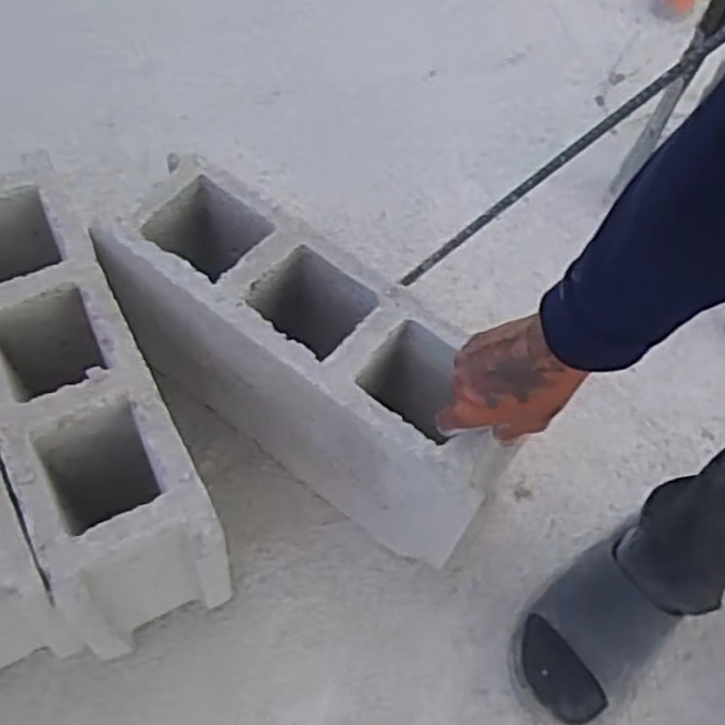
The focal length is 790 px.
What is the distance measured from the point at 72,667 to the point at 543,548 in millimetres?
436

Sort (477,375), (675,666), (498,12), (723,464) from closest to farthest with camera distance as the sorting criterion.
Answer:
(477,375) < (723,464) < (675,666) < (498,12)

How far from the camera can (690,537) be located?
62.0cm

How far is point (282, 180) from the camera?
93.4 cm

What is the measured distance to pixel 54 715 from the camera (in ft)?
2.08

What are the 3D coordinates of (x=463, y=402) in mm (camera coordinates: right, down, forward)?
(71, 28, 555)

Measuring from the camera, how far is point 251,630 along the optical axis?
68.3 cm

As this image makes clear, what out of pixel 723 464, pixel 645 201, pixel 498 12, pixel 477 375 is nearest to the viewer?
pixel 645 201

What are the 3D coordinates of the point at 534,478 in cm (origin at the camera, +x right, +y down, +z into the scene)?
(17.0, 11.6, 78.9)

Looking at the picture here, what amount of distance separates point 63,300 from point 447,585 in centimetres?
42.1

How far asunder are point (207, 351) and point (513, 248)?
42.1cm

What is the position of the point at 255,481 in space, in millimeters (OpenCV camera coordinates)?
(-105, 116, 760)

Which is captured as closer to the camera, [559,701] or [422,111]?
[559,701]

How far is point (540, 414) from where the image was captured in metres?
0.54

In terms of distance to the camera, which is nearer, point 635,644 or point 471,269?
point 635,644

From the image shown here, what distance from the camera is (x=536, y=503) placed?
776mm

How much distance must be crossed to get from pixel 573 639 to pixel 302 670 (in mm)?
231

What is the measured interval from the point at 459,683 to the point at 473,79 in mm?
763

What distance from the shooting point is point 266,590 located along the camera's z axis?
0.70 m

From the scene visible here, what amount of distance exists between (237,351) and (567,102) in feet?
2.16

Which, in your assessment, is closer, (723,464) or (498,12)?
(723,464)

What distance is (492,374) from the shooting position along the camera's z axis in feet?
1.77

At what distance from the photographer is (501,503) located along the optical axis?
77.0 cm
